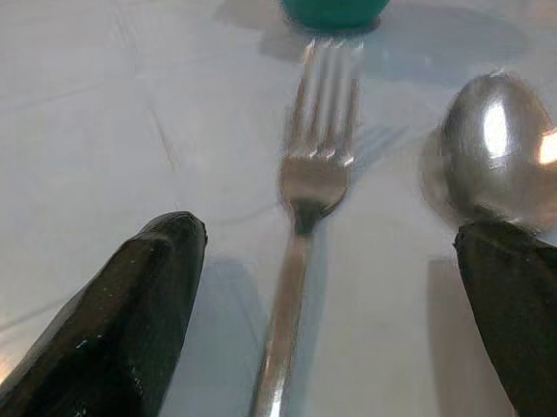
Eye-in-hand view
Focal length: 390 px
Does the camera see point (251, 55) at a greater distance than point (405, 312)? (yes/no) yes
please estimate depth for point (396, 220)
I need it in millimeters. 122 millimeters
What is the depth value of point (280, 228) (millimeters)? 121 millimeters
Depth of point (515, 233) from the viewer (millimeters)? 85 millimeters
need distance point (396, 220) to point (515, 233)
I need it in millimeters. 41 millimeters
